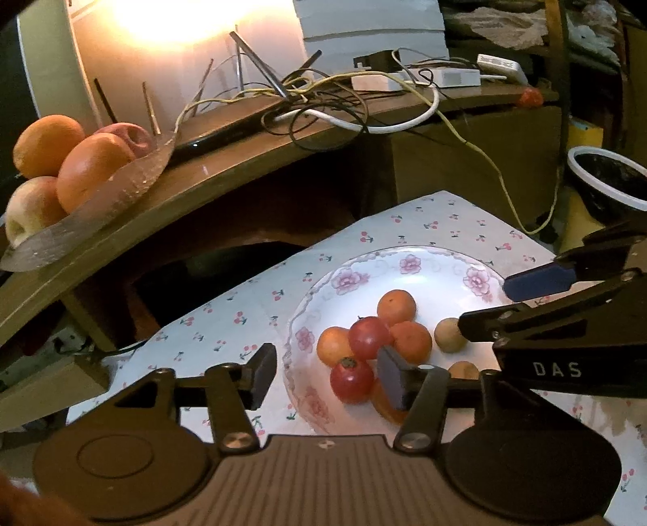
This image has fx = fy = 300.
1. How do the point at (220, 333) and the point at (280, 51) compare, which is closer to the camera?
the point at (220, 333)
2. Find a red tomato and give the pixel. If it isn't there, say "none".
(352, 380)
